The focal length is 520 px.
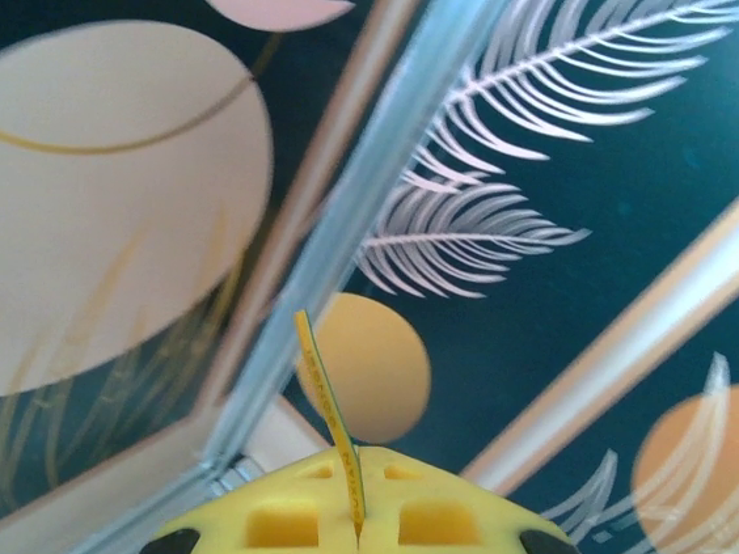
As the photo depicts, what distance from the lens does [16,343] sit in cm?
29.5

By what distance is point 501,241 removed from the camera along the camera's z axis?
17.69 inches

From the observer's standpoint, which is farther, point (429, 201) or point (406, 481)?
point (429, 201)

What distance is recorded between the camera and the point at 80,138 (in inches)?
9.48

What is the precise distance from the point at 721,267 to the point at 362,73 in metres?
0.293

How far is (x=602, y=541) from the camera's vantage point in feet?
1.529

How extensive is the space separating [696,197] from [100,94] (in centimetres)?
37.8

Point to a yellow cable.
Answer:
(325, 400)

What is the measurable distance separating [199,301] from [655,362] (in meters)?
0.368

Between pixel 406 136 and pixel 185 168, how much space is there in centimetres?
21.3

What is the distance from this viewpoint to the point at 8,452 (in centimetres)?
35.5

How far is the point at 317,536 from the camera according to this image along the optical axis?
0.231 ft

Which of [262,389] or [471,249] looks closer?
[471,249]

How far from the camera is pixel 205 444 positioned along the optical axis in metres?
0.659

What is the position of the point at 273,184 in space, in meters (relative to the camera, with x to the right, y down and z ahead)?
(-0.074, -0.071, 0.396)

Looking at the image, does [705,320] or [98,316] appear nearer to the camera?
[98,316]

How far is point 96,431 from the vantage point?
1.410 ft

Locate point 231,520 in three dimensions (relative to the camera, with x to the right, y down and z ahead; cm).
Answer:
(-1.8, 3.1, 6.5)
